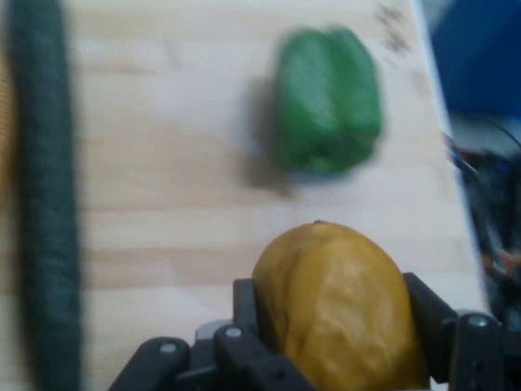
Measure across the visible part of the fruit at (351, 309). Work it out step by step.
True size ≈ 4.1 cm
Opposite edges: (271, 329), (408, 295)
Apparent size = √((408 - 271)² + (329 - 295)²) = 141 px
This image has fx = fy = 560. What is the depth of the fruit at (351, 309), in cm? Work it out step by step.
Distance from the camera = focal length × true size / apparent size = 560 × 4.1 / 141 = 16.3 cm
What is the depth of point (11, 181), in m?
0.327
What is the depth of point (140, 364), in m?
0.126
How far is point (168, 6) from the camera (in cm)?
39.8
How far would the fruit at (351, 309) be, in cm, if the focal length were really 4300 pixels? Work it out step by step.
Distance from the camera = focal length × true size / apparent size = 4300 × 4.1 / 141 = 125.0 cm
